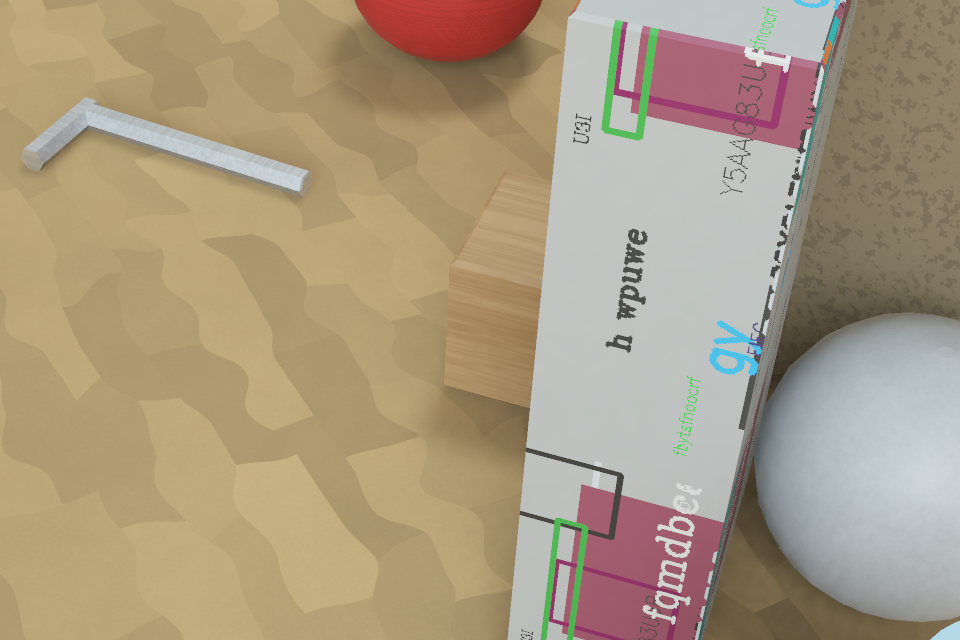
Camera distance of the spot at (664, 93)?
23.8 centimetres or so.
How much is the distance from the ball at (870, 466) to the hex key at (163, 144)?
~24.6 centimetres
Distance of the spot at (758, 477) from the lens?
It's roughly 34.7 centimetres from the lens.
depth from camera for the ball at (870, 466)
About 31.9 centimetres from the camera.
